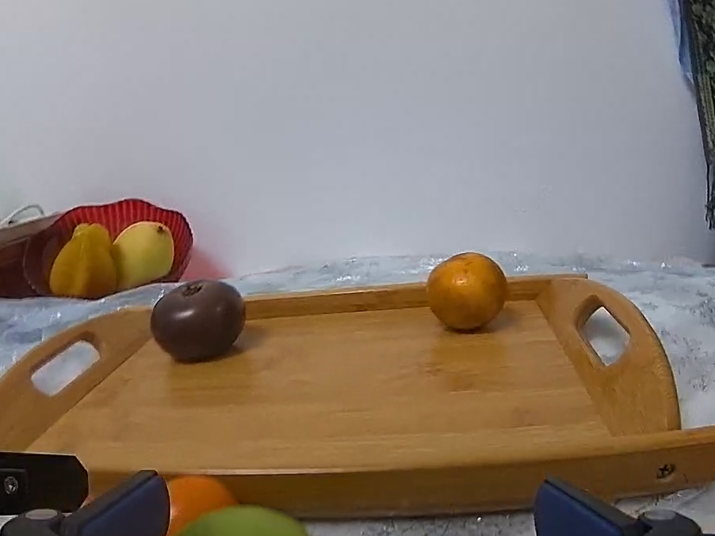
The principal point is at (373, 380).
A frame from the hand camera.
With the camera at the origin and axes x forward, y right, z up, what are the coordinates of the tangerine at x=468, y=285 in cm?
(36.2, 7.1, 3.1)
